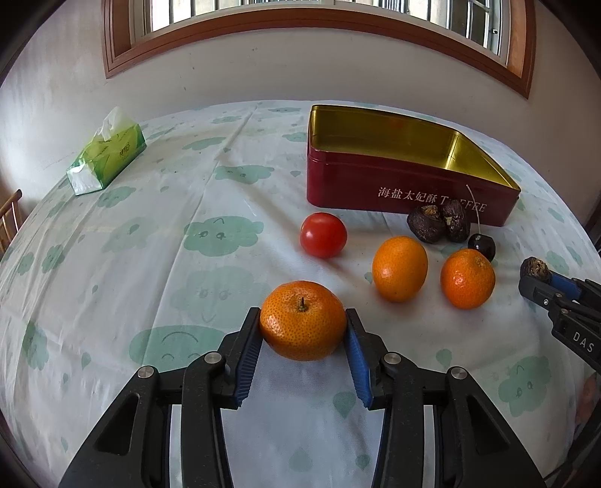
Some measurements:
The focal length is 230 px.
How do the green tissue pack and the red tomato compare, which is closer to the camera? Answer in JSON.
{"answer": "red tomato"}
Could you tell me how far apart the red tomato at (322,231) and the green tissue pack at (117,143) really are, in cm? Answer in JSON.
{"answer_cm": 36}
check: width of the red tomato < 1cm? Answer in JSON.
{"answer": false}
